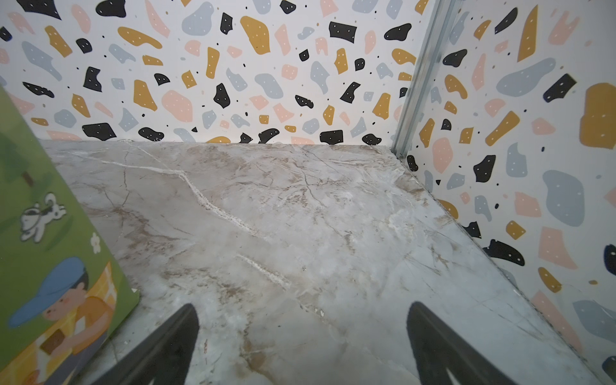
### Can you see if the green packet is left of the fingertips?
yes

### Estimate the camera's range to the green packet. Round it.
approx. 13 cm

